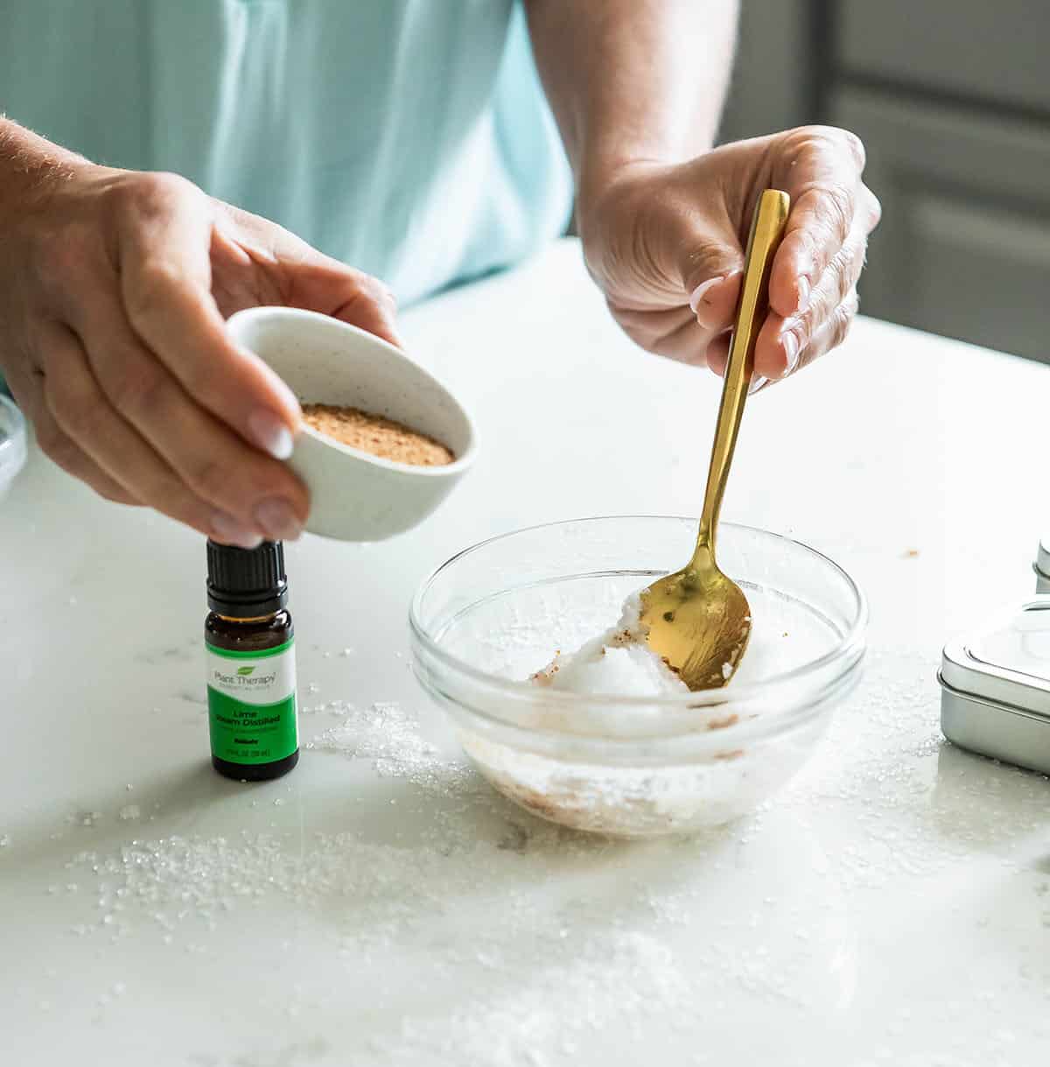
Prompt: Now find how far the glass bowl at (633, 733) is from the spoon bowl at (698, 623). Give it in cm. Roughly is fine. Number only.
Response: 8

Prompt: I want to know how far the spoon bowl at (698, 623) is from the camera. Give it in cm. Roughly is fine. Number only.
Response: 62

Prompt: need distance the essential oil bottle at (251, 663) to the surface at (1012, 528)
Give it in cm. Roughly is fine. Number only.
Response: 29

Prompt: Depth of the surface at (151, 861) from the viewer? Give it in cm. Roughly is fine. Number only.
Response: 57

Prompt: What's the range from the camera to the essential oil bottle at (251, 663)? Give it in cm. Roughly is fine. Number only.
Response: 58

